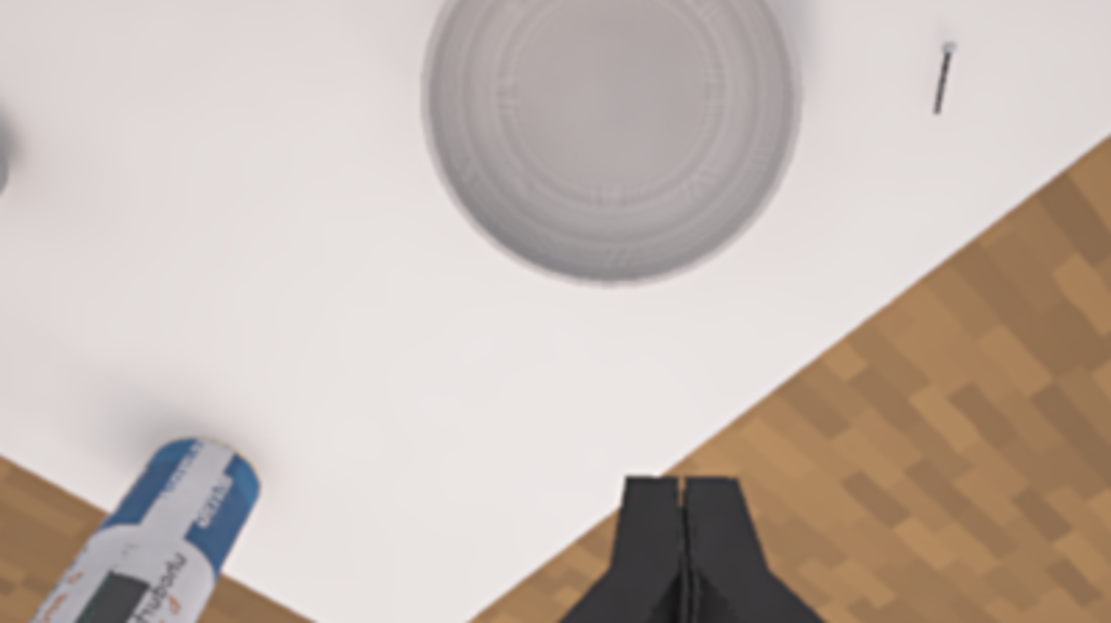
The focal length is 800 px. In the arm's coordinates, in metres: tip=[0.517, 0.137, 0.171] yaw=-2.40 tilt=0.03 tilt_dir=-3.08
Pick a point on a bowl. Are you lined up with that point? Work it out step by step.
Bowl: at (611, 95)
Going straight down, the gripper lands at: (634, 123)
Offset right in the picture ≈ -0.009 m
Offset up in the picture ≈ 0.011 m
Picture right, in the arm's axes = (cos(yaw), sin(yaw)) = (cos(-2.40), sin(-2.40)) = (-0.737, -0.675)
Picture up, in the arm's axes = (-sin(yaw), cos(yaw)) = (0.675, -0.737)
Move = offset right × picture right + offset up × picture up = -0.009 × (-0.737, -0.675) + 0.011 × (0.675, -0.737) = (0.014, -0.002) m
Target = tip + move = (0.517, 0.137) + (0.014, -0.002) = (0.531, 0.135) m
Length of the move = √(0.014² + (-0.002)²) = 0.014 m
Lined up (within 0.02 m)? 0.014 < 0.02, so yes
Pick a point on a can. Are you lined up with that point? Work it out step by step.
Can: at (123, 607)
Going straight down, the gripper lands at: (634, 123)
Offset right in the picture ≈ -0.193 m
Offset up in the picture ≈ -0.157 m
Picture right, in the arm's axes = (cos(yaw), sin(yaw)) = (cos(-2.40), sin(-2.40)) = (-0.737, -0.675)
Picture up, in the arm's axes = (-sin(yaw), cos(yaw)) = (0.675, -0.737)
Move = offset right × picture right + offset up × picture up = -0.193 × (-0.737, -0.675) + (-0.157) × (0.675, -0.737) = (0.036, 0.246) m
Target = tip + move = (0.517, 0.137) + (0.036, 0.246) = (0.553, 0.383) m
Length of the move = √(0.036² + 0.246²) = 0.249 m
Lined up (within 0.02 m)? 0.249 ≥ 0.02, so no
